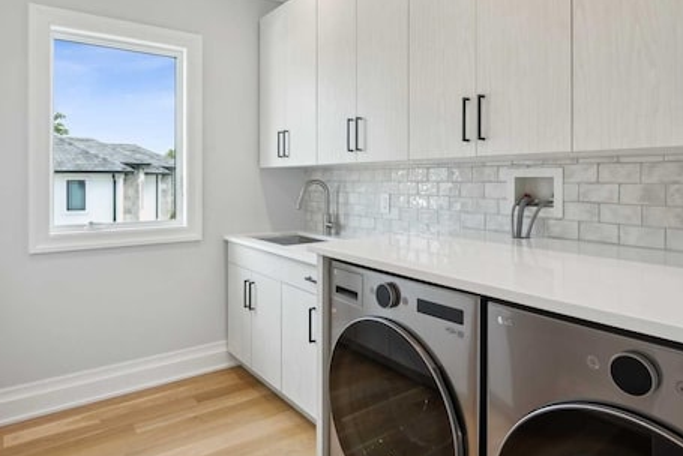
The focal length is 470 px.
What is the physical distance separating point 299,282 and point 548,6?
5.16 feet

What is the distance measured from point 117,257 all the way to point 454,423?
2.33 m

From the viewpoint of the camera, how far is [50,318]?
265cm

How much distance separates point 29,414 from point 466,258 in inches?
98.2

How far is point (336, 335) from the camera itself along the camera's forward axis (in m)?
1.65

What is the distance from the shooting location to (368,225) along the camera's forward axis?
285 centimetres

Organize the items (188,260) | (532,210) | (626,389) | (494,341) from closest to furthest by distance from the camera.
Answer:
(626,389) < (494,341) < (532,210) < (188,260)

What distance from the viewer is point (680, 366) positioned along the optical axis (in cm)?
76

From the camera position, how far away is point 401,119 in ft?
6.69

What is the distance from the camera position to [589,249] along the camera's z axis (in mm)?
1565

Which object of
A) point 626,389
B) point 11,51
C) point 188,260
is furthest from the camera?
point 188,260

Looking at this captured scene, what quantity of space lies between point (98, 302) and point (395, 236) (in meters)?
1.85

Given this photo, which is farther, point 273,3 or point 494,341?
point 273,3

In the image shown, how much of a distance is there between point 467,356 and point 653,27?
3.26 feet

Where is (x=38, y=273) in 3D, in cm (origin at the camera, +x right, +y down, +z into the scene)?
(-163, 24, 261)

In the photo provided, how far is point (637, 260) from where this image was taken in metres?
1.36

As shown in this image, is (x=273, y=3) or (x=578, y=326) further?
(x=273, y=3)

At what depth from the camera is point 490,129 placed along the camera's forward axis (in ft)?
5.45

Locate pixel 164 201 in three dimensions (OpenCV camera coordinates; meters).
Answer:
(-1.14, -0.17, 3.07)

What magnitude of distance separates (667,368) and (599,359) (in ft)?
0.38

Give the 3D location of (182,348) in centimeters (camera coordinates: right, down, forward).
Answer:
(-101, 77, 306)

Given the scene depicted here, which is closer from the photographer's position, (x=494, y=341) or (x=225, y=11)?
(x=494, y=341)

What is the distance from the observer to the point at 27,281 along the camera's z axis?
8.46 ft
